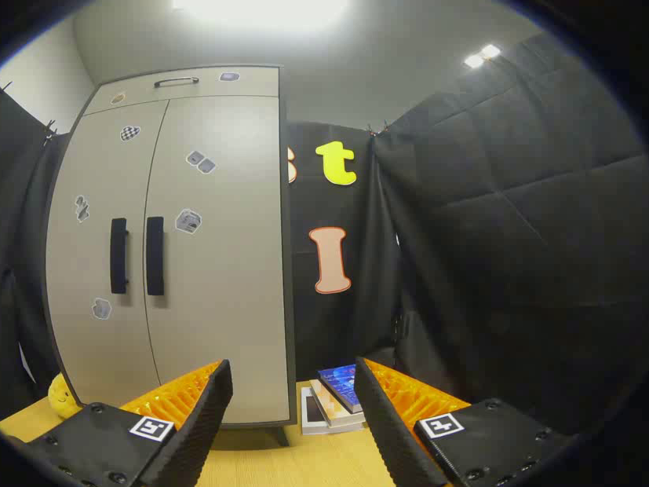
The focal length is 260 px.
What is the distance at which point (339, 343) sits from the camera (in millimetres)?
1134

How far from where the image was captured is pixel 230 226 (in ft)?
1.365

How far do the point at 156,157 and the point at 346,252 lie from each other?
941mm

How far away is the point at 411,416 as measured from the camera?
0.251 feet

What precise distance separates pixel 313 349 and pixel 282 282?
2.783ft

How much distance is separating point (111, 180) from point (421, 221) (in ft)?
3.397

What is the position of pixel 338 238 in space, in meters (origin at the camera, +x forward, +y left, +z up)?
(1.186, -0.068, 0.028)

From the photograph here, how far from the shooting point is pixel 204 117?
1.389ft

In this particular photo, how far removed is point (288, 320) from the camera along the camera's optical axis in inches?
16.95

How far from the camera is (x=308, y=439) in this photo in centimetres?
48.7

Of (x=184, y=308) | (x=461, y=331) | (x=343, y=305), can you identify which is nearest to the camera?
(x=184, y=308)

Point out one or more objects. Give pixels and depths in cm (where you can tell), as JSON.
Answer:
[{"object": "wooden tabletop", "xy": [290, 479]}, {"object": "yellow plush toy", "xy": [60, 393]}, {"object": "tall beige double-door shoe cabinet", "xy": [180, 251], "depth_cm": 38.4}]

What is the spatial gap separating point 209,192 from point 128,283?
0.792 ft

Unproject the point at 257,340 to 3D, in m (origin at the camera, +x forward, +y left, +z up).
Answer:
(0.408, 0.116, -0.197)

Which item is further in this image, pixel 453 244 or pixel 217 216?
pixel 453 244

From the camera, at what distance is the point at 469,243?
76.7 cm

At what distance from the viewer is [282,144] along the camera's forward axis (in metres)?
0.464
